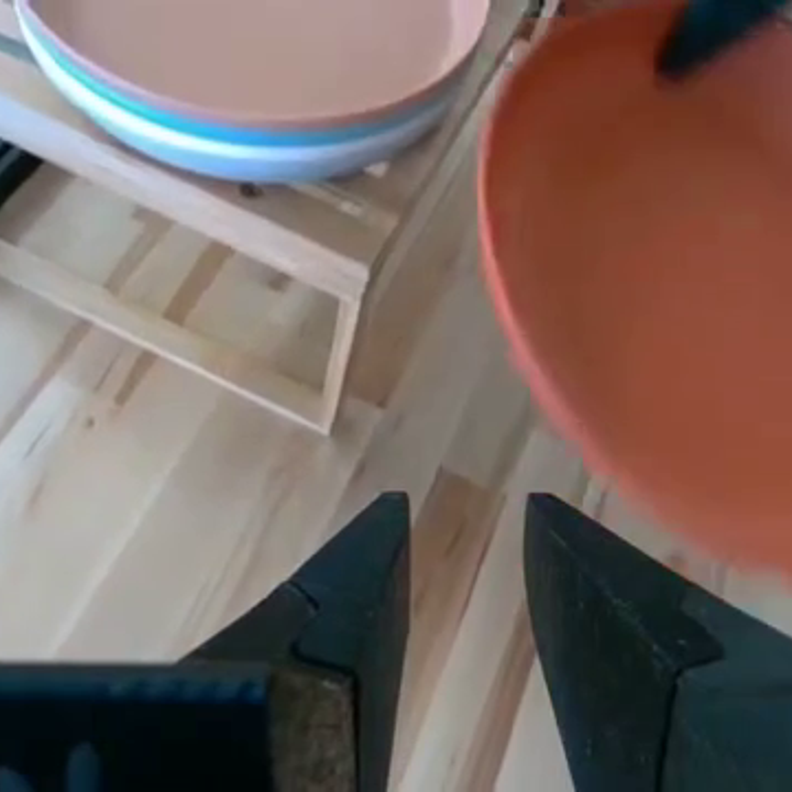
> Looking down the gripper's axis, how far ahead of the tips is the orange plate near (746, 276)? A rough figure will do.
Approx. 15 cm.
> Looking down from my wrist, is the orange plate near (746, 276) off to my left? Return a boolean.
False
